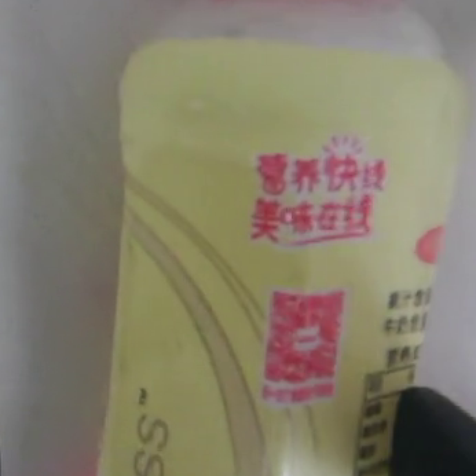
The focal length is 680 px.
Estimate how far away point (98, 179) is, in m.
0.157
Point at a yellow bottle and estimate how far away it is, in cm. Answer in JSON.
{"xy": [295, 109], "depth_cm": 10.2}
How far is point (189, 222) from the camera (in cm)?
11.5
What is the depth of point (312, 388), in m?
0.113
